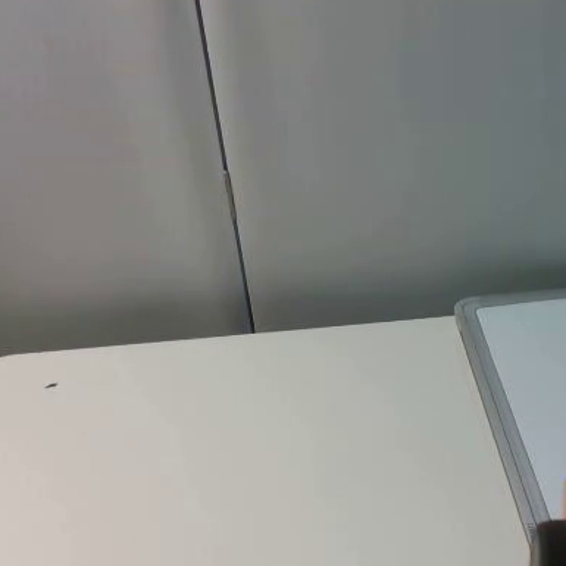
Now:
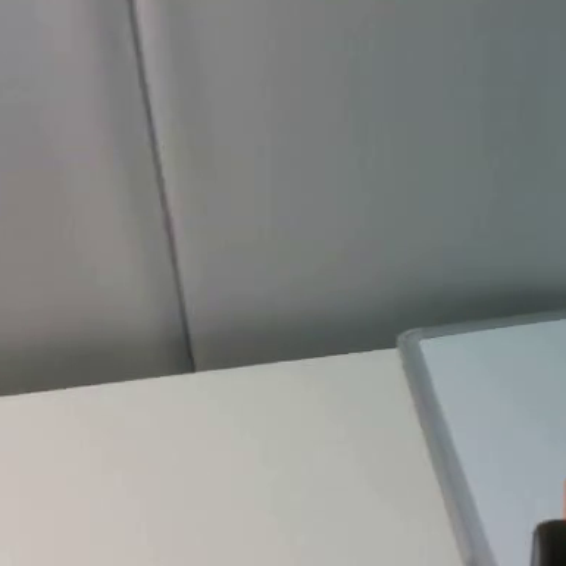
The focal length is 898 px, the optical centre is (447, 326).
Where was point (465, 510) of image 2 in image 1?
[522, 481]
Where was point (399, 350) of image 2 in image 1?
[456, 318]
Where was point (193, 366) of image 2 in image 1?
[252, 327]
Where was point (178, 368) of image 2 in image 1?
[238, 327]
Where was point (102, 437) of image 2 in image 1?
[165, 394]
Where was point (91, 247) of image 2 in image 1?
[157, 206]
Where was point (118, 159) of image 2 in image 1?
[185, 119]
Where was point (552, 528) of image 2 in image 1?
on the gripper
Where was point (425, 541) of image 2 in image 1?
[482, 509]
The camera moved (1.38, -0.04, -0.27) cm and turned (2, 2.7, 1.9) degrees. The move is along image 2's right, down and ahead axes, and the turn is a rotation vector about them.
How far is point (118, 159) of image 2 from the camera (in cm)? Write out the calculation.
Match in image 1: (185, 119)
Lens distortion: small
Without the rotation = (185, 119) rotated by (-2, -2.7, -1.9) degrees = (134, 158)
Parallax in x = 134 - 118 = 16 px
Pixels from centre = 134 - 447 = -313 px
Depth = (focal length * move right - pixels from centre * move ahead) / parallax = (898 * 1.38 - (-313) * (-0.27)) / 16 = (1239.24 - 84.51) / 16 = 1154.73 / 16 = 72.2 cm
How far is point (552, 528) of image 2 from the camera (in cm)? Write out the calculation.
Match in image 1: it moves with the camera, so can't triangulate
Depth by eye ~ 11.2 cm
